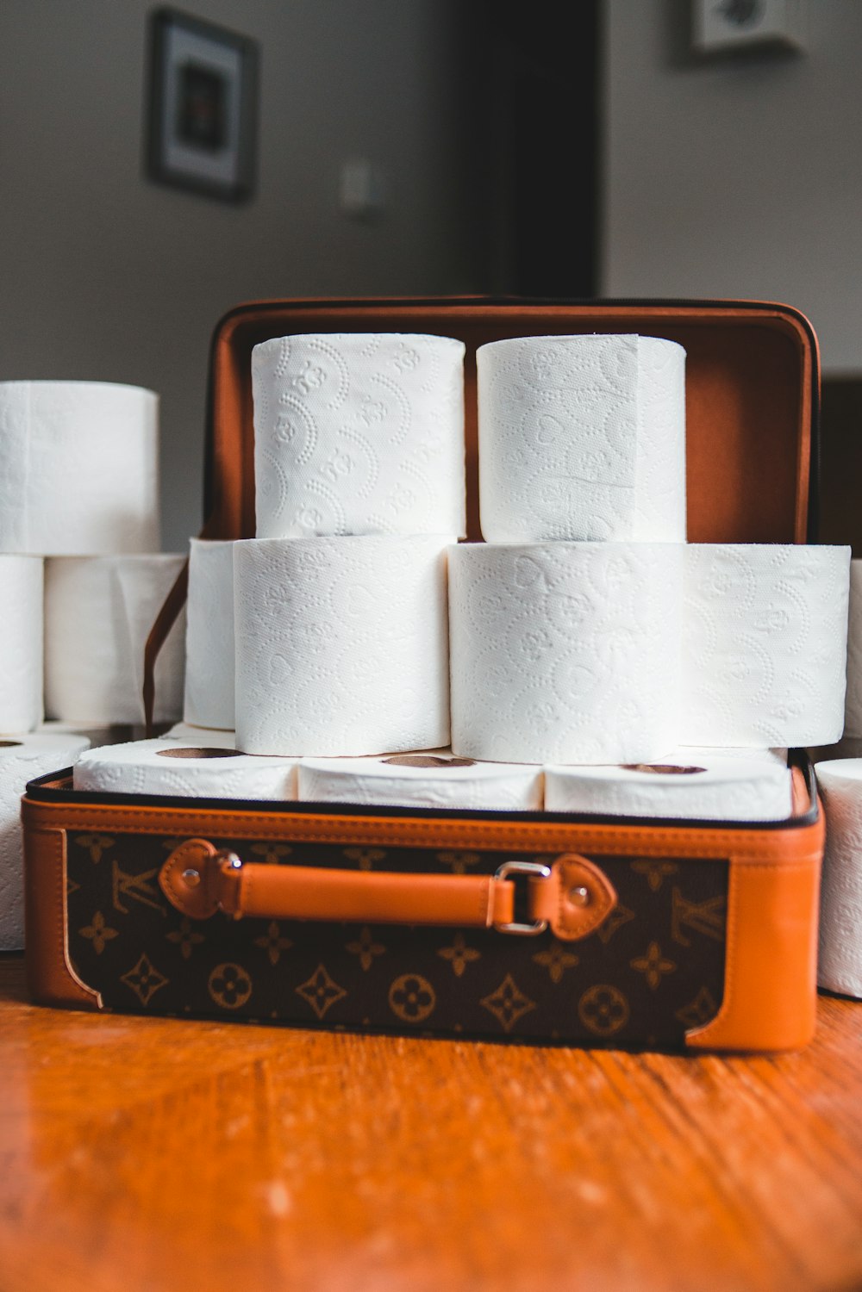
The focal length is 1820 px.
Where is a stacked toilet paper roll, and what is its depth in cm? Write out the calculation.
Position in the image: (677, 788)
Opposite edges: (546, 788), (791, 788)
Size in pixels = 791 − 546 = 245 px
Real size ≈ 11.5 cm
Distance = focal length × real size / size in pixels = 1820 × 11.5 / 245 = 85.4 cm
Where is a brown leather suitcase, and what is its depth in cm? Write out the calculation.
Position in the image: (450, 867)
Opposite edges: (211, 1015), (818, 376)
Size in pixels = √((818 − 211)² + (1015 − 376)²) = 881 px
Real size ≈ 41.9 cm
Distance = focal length × real size / size in pixels = 1820 × 41.9 / 881 = 86.6 cm
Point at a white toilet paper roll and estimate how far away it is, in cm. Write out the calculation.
Position in the image: (423, 780)
Opposite edges: (299, 778), (539, 785)
Size in pixels = √((539 − 299)² + (785 − 778)²) = 240 px
Real size ≈ 11.6 cm
Distance = focal length × real size / size in pixels = 1820 × 11.6 / 240 = 88.0 cm
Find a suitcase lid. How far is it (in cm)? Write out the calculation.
Position in the image: (717, 400)
Opposite edges: (211, 416), (815, 400)
Size in pixels = √((815 − 211)² + (416 − 400)²) = 604 px
Real size ≈ 34.6 cm
Distance = focal length × real size / size in pixels = 1820 × 34.6 / 604 = 104.3 cm
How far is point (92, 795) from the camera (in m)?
0.891
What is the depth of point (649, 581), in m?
0.906
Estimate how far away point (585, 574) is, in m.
0.896
